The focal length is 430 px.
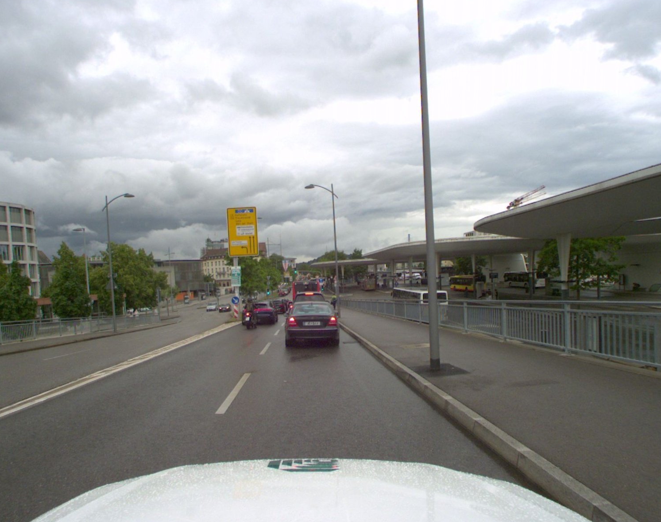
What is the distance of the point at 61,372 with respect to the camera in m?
9.18

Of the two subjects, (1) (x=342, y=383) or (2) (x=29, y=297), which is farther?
(2) (x=29, y=297)

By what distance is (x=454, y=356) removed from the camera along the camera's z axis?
28.7 feet

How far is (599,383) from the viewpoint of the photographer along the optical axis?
19.1 ft

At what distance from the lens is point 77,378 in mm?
8250

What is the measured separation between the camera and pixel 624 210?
17.1 m

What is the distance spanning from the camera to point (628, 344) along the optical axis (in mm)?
6793

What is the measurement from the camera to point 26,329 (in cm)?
2065

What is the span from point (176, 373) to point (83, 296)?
21.4 meters

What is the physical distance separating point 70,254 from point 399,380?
65315 mm

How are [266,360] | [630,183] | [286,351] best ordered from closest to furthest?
1. [266,360]
2. [286,351]
3. [630,183]

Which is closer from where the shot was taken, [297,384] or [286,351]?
[297,384]

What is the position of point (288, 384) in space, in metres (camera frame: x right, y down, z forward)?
(-0.75, 2.13, 7.28)

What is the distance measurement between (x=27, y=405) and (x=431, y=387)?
19.4 feet

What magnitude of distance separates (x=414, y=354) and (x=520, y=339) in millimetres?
2486

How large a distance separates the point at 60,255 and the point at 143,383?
6508 cm

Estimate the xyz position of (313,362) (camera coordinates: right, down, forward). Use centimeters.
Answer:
(-43, 235, 981)

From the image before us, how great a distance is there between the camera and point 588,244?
38.3 metres

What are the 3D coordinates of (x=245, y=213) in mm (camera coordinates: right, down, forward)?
(-6647, -3577, 32953)

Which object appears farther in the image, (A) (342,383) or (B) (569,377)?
(A) (342,383)

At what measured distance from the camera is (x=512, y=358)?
8.01 metres

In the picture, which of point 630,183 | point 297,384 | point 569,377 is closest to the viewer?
point 569,377

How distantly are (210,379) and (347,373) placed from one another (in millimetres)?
2641
